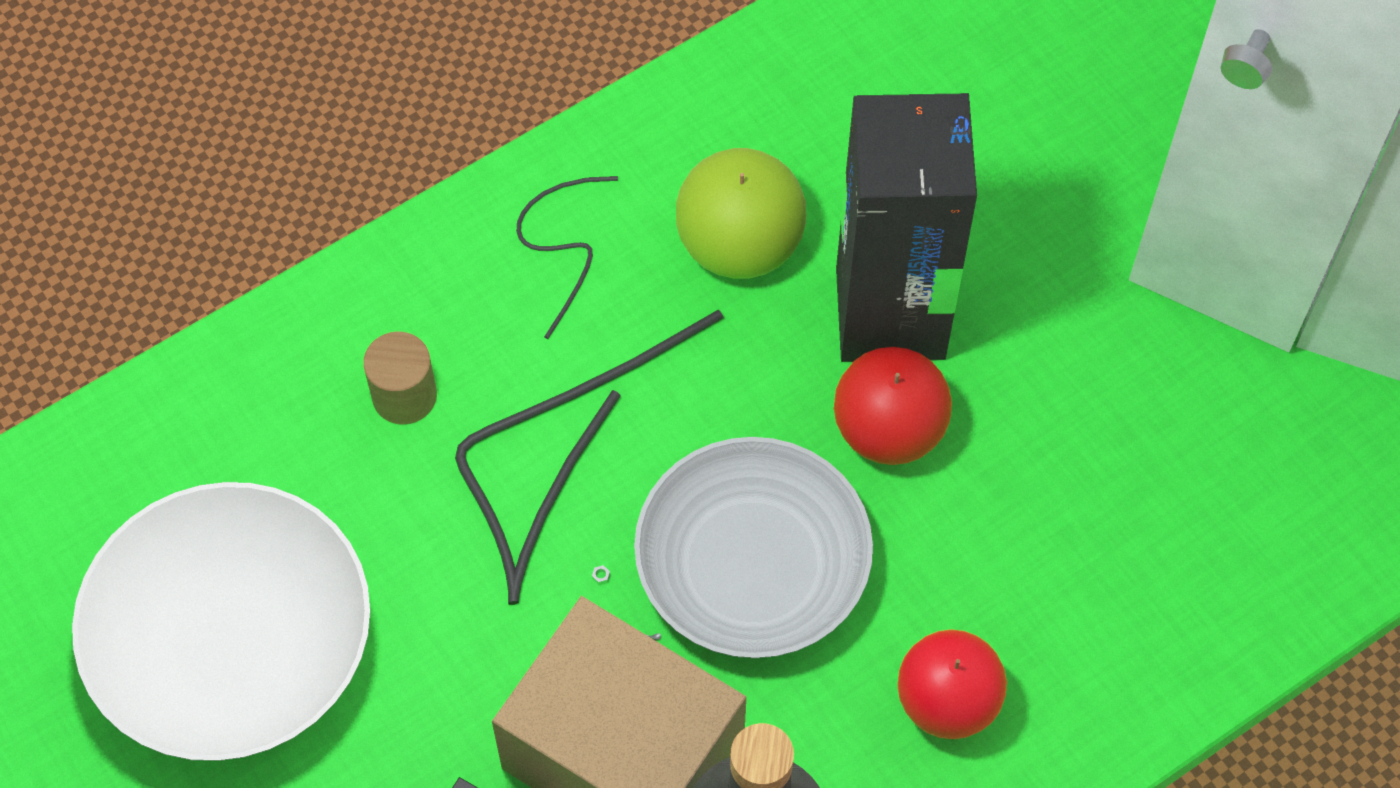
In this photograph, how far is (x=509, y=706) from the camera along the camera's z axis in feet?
4.885

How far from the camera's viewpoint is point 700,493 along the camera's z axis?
1.630 meters

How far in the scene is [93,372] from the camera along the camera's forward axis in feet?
8.632

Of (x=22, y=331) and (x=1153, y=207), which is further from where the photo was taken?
(x=22, y=331)

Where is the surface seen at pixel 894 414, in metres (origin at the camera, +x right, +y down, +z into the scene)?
(0.117, 0.012, 1.598)

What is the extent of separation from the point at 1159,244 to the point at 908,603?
276mm

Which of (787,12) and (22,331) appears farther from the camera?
(22,331)

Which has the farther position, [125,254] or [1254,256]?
[125,254]

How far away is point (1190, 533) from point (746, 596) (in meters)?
0.278

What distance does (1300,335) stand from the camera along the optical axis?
1.681m

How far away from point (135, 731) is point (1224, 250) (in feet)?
2.337

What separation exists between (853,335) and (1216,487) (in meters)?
0.245

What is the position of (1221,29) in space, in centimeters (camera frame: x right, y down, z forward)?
(28.4, -19.8, 143.8)

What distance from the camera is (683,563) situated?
1.616 meters

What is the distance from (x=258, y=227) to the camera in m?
2.703

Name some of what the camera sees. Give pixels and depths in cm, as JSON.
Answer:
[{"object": "cylinder", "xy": [400, 377], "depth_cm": 162.2}, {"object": "box", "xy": [904, 222], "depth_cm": 152.0}]

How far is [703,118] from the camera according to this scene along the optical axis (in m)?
1.761

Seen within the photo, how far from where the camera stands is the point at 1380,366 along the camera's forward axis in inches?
65.80
